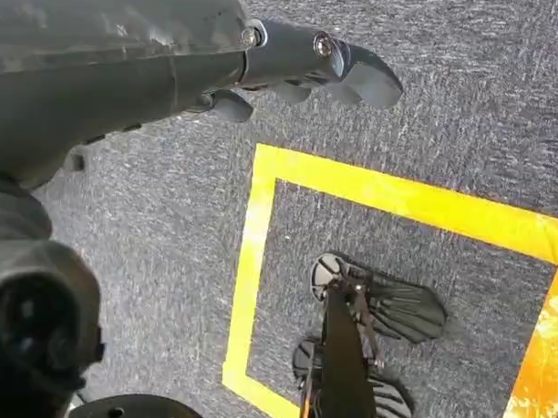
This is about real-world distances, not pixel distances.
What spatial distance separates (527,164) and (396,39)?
0.261 meters

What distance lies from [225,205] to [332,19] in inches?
16.45

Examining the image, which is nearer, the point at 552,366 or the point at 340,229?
the point at 552,366

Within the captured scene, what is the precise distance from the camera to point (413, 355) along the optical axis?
0.634m

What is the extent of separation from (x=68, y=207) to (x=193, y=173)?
599mm

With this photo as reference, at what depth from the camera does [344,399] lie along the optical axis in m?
0.358

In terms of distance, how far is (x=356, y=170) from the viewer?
65.5cm

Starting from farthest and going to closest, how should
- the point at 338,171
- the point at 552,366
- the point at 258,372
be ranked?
1. the point at 258,372
2. the point at 338,171
3. the point at 552,366

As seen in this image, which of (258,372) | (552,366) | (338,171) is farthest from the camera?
(258,372)

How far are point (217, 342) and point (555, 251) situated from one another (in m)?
0.710

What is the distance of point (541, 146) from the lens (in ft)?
1.617

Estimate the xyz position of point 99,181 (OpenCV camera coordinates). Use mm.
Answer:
(-504, -77, 1136)

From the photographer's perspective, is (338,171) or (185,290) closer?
(338,171)

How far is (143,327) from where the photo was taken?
110.9 cm

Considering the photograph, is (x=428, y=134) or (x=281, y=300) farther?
(x=281, y=300)

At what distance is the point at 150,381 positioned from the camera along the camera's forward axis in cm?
112.6

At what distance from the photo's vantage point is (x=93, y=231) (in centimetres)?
119.6

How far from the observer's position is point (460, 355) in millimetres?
588

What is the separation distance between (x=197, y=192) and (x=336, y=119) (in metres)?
0.380

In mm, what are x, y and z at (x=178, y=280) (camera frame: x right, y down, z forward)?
(-246, 177, 984)

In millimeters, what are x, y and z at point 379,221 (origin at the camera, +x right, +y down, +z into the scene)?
(165, 21, 641)

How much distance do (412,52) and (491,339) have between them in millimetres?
436

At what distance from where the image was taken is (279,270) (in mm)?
786
